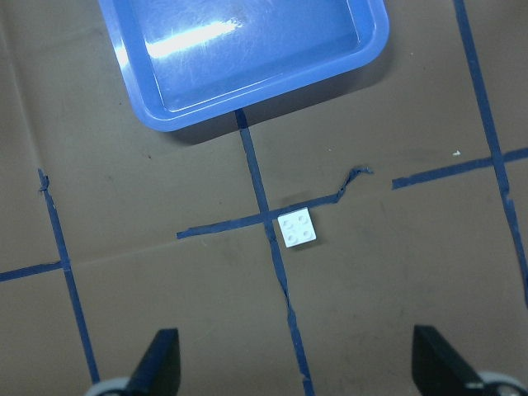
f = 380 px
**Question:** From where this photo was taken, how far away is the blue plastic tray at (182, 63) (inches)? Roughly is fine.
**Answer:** roughly 16 inches

